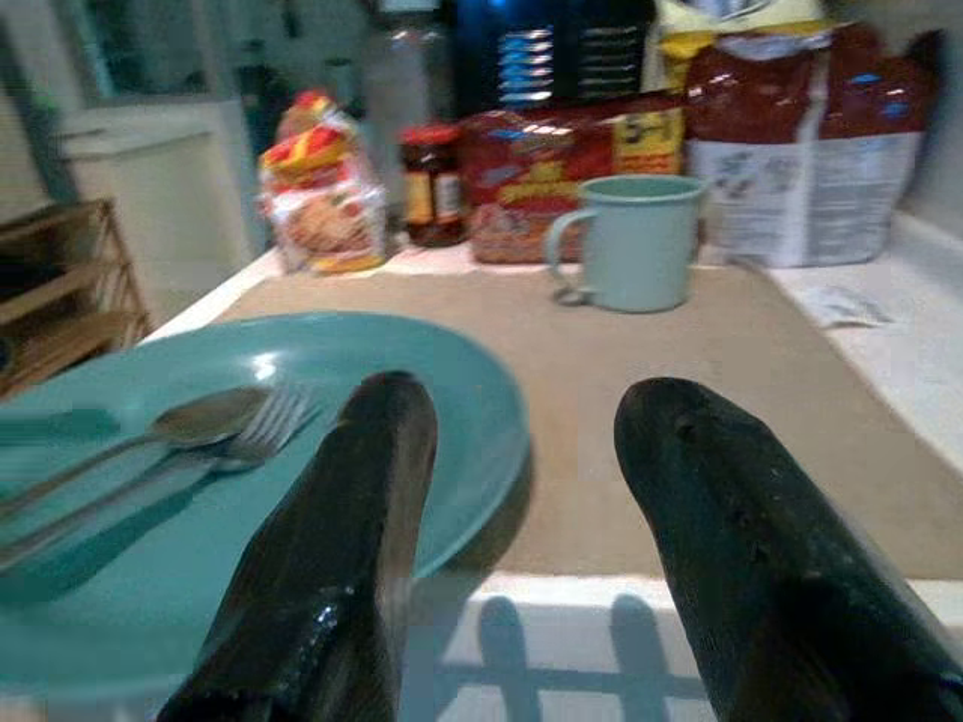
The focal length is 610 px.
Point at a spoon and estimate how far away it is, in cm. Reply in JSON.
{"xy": [208, 420], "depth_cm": 28.0}
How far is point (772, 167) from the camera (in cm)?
43.7
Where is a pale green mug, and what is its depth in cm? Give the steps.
Location: (640, 218)
Edges: (547, 231), (692, 248)
Size in the image = sqrt((692 - 547)^2 + (248 - 231)^2) = 146 px
Physical size: about 9.5 cm
Depth = focal length * physical size / size in the image = 610 * 9.5 / 146 = 39.7 cm
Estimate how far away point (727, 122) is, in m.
0.440
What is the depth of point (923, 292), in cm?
40.5
